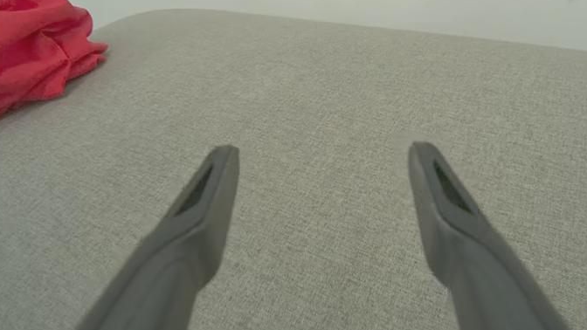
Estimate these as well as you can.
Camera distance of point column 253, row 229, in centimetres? 23.2
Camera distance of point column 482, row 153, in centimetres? 23.7
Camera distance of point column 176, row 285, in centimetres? 7.7
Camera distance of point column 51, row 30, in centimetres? 41.2
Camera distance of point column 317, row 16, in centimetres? 66.8
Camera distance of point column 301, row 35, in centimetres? 42.9
